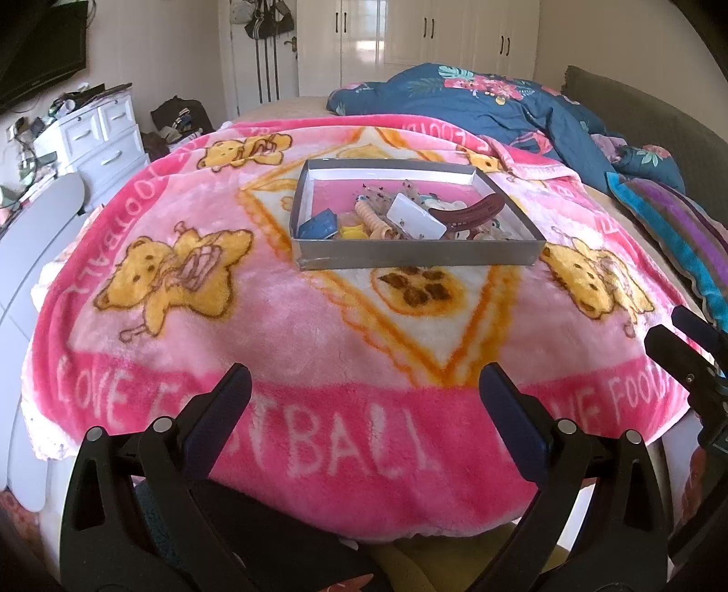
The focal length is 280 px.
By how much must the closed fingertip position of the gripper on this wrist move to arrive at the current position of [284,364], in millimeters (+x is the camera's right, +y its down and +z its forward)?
(-60, 22, 70)

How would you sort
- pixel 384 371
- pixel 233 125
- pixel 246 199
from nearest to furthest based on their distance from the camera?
pixel 384 371
pixel 246 199
pixel 233 125

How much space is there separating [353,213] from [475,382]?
0.243 meters

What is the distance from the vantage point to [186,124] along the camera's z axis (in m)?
1.455

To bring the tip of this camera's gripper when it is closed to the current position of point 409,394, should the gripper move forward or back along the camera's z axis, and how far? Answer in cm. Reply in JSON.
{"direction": "forward", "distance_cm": 6.1}

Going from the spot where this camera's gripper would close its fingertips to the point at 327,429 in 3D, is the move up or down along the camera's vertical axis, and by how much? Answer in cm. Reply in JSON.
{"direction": "down", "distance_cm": 5.8}

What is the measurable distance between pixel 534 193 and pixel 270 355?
20.50 inches

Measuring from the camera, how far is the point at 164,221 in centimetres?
34.3

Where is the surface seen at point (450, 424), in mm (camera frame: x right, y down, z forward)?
(62, 95, 177)

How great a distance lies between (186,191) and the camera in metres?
0.397

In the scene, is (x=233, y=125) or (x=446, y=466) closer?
(x=446, y=466)

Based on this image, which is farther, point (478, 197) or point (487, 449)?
point (478, 197)

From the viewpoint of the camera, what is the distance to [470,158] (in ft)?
1.733

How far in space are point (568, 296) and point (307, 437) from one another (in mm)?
314

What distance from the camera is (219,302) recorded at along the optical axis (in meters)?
0.236

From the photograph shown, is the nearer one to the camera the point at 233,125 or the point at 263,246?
the point at 263,246

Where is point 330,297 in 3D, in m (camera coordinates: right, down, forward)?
(-0.030, 0.007, 0.253)

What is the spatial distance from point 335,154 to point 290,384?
48.7cm

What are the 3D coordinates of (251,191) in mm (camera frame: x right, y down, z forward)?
(-178, -156, 400)

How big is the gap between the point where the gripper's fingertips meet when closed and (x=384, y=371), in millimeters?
78

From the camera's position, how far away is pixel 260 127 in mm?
630

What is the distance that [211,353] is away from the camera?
7.56 inches

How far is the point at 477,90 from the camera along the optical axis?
1.809 feet

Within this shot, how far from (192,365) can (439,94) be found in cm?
77.0

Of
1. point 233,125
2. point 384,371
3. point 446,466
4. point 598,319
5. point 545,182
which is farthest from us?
point 233,125

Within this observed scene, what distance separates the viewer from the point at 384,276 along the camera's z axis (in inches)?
11.03

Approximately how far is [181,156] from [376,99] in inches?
22.11
